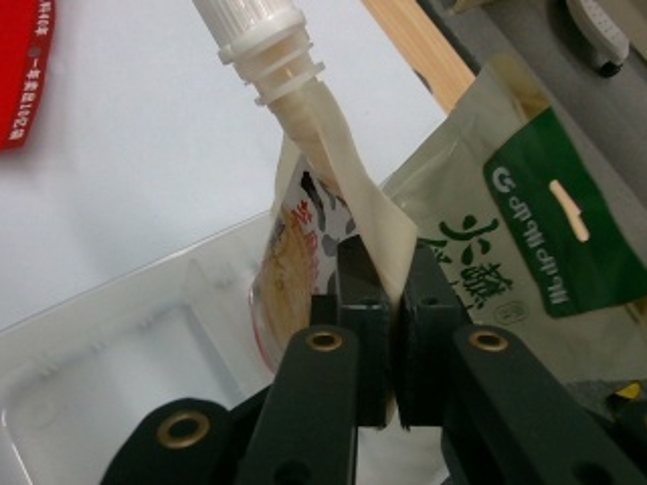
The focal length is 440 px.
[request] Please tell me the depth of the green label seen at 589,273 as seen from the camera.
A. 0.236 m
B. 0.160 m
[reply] B. 0.160 m
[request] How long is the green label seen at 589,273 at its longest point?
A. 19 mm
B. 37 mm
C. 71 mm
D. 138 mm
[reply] C. 71 mm
